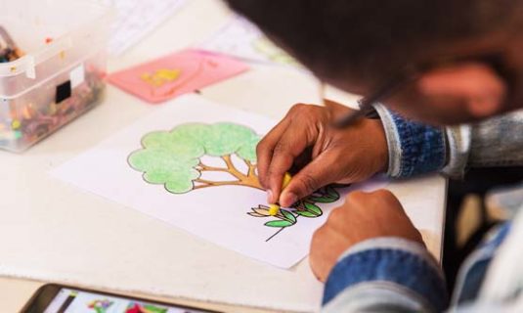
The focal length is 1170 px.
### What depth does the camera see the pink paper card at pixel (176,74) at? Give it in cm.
Approx. 124.1cm

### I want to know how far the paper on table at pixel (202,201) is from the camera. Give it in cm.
Approx. 100.8cm

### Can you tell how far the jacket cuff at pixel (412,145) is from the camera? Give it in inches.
Approx. 41.6in

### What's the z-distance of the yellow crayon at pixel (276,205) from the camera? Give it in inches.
Approx. 39.5in

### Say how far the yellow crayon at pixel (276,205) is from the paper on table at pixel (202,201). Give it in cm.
Approx. 6.3cm

